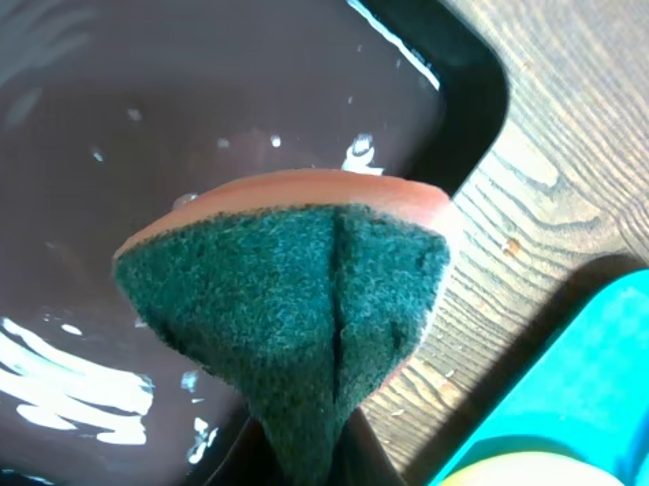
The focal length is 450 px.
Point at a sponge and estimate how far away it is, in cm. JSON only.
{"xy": [282, 287], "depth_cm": 6.4}
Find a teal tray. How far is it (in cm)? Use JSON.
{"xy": [637, 361], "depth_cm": 27.0}
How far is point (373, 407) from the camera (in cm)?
24.4
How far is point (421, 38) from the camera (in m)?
0.179
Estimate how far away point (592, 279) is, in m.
0.251
